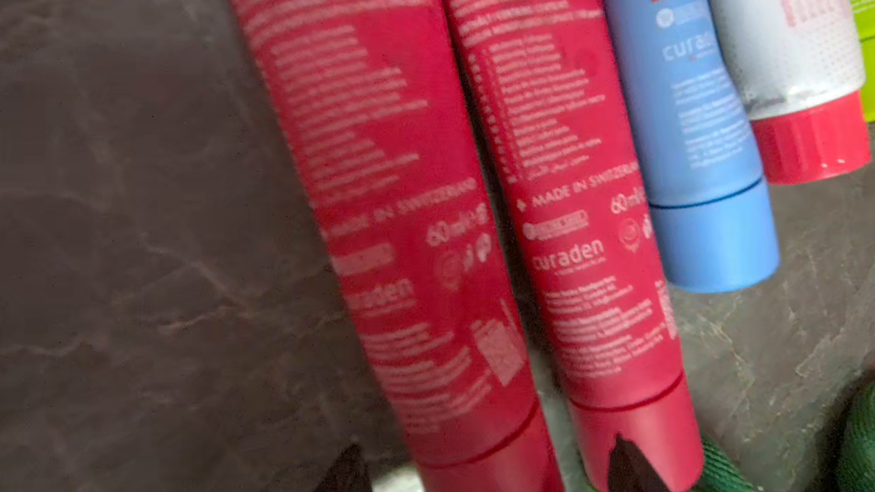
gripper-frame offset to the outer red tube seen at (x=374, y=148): left by 20 mm, up by 59 mm and forward by 13 mm
